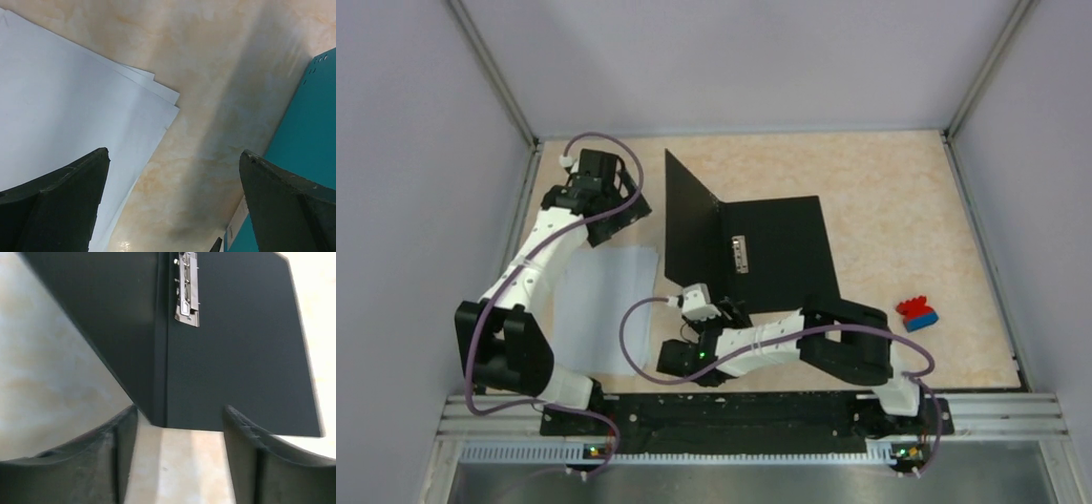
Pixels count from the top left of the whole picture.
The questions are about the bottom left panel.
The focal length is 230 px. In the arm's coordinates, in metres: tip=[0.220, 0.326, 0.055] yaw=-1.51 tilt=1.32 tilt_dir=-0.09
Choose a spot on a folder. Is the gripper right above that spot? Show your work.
Folder: pixel (236, 357)
Going straight down, the gripper lands at: (154, 422)
Offset right in the picture ≈ 0.092 m
Offset up in the picture ≈ 0.084 m
Picture right, in the arm's axes = (cos(yaw), sin(yaw)) = (cos(-1.51), sin(-1.51)) = (0.061, -0.998)
Picture up, in the arm's axes = (-sin(yaw), cos(yaw)) = (0.998, 0.061)
Move = offset right × picture right + offset up × picture up = 0.092 × (0.061, -0.998) + 0.084 × (0.998, 0.061) = (0.089, -0.087) m
Goal = tip + move = (0.220, 0.326) + (0.089, -0.087) = (0.309, 0.239) m
Length of the move = √(0.089² + (-0.087)²) = 0.124 m
Lined up (within 0.02 m)? 0.124 ≥ 0.02, so no
